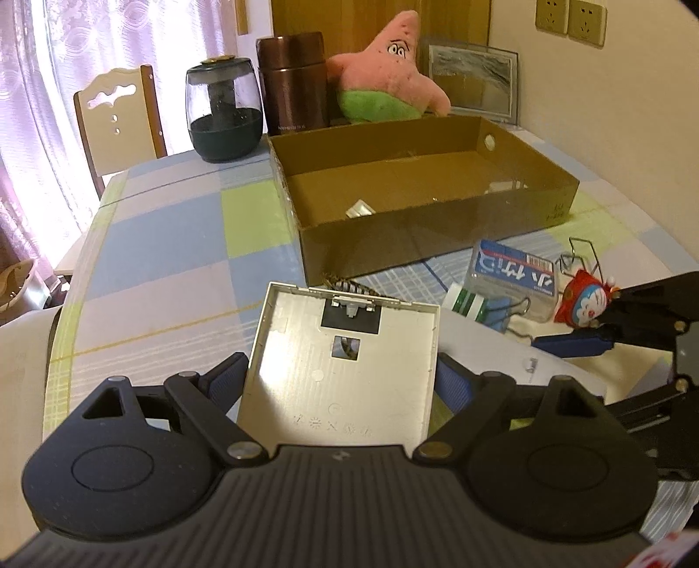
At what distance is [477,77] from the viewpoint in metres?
0.55

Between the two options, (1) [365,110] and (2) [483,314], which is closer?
(2) [483,314]

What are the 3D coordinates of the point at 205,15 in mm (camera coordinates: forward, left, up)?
(898, 536, 1042)

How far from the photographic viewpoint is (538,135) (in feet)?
1.87

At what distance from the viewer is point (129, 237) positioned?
0.35 metres

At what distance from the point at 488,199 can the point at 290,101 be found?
349mm

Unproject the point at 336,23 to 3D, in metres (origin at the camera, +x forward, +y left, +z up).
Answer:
(0.465, 0.008, 0.464)

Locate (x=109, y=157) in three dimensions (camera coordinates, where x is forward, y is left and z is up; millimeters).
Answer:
(937, 864, 452)

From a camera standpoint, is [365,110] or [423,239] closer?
[423,239]

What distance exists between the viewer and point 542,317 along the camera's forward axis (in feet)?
0.81

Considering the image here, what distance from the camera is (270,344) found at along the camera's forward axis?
0.15 m

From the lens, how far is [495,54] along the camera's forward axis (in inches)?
20.41

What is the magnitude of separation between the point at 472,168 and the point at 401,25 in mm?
305

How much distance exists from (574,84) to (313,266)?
0.62 metres

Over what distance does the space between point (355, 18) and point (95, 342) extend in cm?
64.3

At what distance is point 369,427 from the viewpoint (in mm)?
132

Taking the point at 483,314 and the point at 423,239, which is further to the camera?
the point at 423,239

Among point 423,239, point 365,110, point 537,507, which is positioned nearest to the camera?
point 537,507

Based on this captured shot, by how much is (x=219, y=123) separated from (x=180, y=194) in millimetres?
125

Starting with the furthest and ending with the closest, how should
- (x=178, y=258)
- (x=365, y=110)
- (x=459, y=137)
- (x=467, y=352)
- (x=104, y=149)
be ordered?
(x=104, y=149), (x=365, y=110), (x=459, y=137), (x=178, y=258), (x=467, y=352)

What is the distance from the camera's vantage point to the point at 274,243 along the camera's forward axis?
0.33 meters

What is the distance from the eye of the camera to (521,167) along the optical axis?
1.307ft

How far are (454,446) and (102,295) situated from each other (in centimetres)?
35.3
